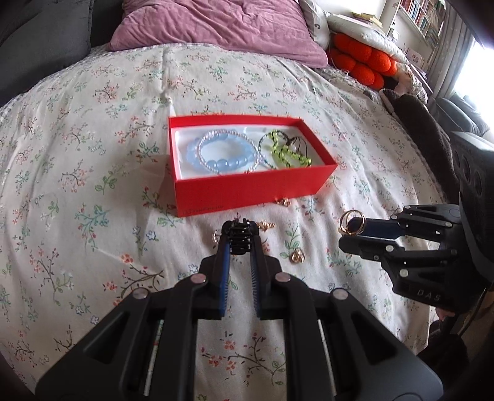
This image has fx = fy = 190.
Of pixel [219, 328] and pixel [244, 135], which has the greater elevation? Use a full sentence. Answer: Of pixel [219, 328] and pixel [244, 135], pixel [244, 135] is higher.
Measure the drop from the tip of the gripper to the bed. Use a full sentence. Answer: The fingertips are 44 mm off the bed.
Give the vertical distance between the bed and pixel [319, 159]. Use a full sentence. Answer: Measured up from the bed, pixel [319, 159] is at 32 mm.
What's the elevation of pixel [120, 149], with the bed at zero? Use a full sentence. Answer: Relative to the bed, the height of pixel [120, 149] is 0 mm.
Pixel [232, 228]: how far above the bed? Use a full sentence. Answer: Pixel [232, 228] is 62 mm above the bed.
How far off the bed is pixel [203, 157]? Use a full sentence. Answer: Pixel [203, 157] is 33 mm above the bed.
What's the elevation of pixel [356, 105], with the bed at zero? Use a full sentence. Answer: Relative to the bed, the height of pixel [356, 105] is 24 mm.
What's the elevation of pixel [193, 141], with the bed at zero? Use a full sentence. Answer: Relative to the bed, the height of pixel [193, 141] is 33 mm.
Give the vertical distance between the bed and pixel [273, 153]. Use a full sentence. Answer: Relative to the bed, the height of pixel [273, 153] is 27 mm.
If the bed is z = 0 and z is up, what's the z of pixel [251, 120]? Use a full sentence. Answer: Pixel [251, 120] is 38 mm above the bed.
